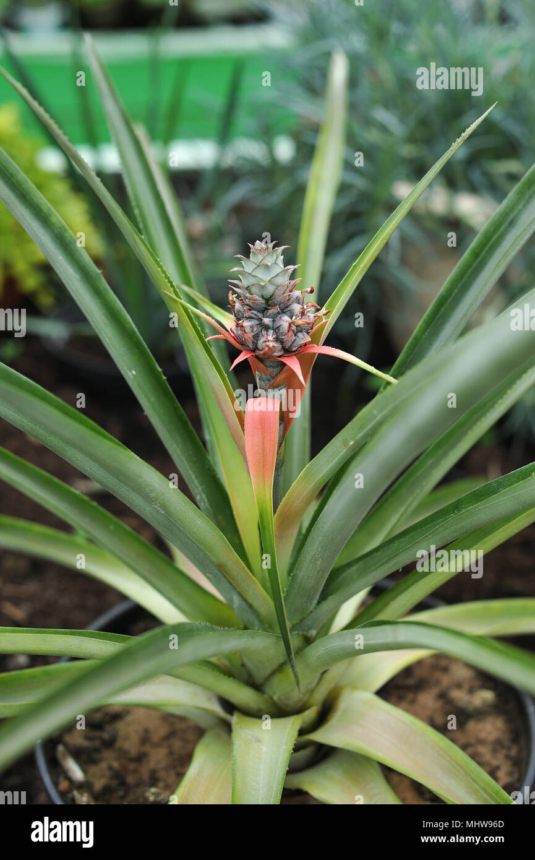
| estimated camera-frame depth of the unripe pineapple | 71.1 cm |
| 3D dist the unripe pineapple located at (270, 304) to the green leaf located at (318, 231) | 21.7 cm |
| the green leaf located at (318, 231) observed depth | 90.8 cm |
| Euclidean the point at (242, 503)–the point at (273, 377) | 12.0 cm |
